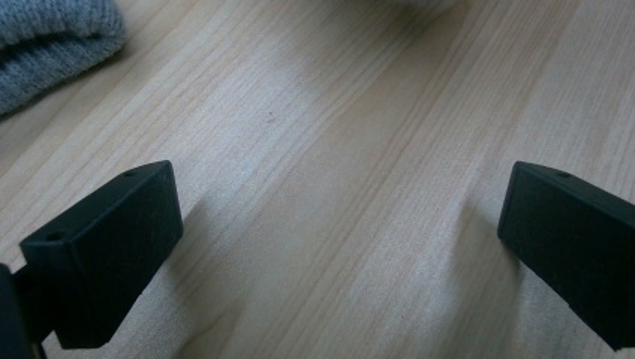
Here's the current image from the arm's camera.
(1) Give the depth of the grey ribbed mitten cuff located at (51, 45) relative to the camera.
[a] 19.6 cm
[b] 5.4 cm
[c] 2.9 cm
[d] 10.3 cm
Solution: [d] 10.3 cm
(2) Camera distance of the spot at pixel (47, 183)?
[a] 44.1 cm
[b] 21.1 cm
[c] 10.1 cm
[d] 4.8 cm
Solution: [c] 10.1 cm
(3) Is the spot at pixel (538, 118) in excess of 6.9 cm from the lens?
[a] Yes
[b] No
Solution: [a] Yes
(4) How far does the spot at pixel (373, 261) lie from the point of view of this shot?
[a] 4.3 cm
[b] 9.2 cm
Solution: [b] 9.2 cm
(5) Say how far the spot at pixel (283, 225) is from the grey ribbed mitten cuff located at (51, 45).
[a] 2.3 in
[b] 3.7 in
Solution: [b] 3.7 in
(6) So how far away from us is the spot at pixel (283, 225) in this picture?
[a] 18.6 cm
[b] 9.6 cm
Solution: [b] 9.6 cm
